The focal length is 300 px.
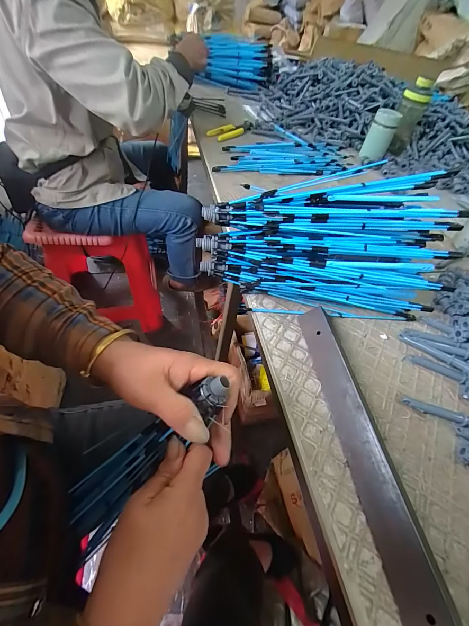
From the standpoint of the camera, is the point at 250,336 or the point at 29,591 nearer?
the point at 29,591

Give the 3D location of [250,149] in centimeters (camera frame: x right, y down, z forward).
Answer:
(3.9, -40.8, 71.7)

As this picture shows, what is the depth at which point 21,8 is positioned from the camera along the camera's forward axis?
50.4 cm

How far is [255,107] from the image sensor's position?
3.050 feet

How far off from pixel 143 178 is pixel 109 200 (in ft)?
0.954

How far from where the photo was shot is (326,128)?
855 mm

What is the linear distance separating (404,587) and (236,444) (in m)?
0.856

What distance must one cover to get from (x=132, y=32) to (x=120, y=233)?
161.5cm

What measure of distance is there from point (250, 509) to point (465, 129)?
49.90 inches

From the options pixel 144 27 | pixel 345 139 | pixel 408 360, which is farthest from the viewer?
pixel 144 27

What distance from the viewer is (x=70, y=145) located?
0.702 meters

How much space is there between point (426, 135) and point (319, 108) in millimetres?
317

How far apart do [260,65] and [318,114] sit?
345 mm

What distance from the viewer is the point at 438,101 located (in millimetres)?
841

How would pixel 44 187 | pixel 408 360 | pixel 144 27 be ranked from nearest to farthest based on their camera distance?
pixel 408 360
pixel 44 187
pixel 144 27

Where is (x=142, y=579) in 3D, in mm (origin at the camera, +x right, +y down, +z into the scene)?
(-60, 172, 197)

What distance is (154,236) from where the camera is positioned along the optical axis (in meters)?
1.464

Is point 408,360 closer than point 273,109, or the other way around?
point 408,360

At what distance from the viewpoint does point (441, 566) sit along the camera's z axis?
25.4cm

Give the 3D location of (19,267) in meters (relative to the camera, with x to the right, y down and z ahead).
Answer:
(-0.216, -0.048, 0.299)

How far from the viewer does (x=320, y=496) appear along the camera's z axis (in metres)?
0.274

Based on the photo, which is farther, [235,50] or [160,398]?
[235,50]

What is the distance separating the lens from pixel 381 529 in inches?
10.13
